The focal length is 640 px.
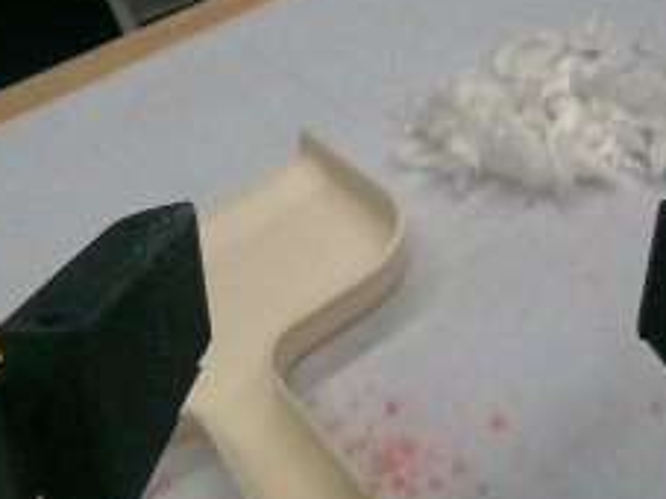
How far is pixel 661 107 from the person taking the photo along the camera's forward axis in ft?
0.872

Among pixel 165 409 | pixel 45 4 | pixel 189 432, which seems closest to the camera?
pixel 165 409

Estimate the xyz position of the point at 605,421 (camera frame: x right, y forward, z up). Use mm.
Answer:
(77, 171, -48)

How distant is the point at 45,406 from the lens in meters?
0.073

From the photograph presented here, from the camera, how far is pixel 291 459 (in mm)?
185

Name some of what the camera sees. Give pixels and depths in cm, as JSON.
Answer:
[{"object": "dustpan handle", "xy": [294, 485], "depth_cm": 17.9}, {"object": "scraps", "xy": [564, 113], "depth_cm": 27.7}]

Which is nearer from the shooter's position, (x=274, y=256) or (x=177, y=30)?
(x=274, y=256)

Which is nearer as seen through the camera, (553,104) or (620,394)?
(620,394)

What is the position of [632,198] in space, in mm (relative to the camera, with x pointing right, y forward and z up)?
(113, 231, 19)

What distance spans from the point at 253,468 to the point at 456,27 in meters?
0.270

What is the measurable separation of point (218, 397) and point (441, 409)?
7.3 cm

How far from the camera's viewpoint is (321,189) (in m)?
0.277

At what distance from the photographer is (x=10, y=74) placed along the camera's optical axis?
1685mm

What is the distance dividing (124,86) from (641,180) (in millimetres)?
293

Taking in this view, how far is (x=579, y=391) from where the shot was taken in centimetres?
17.9

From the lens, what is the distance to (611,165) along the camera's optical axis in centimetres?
24.5

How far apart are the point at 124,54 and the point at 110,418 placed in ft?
1.456

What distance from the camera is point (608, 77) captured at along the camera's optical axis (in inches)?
11.38
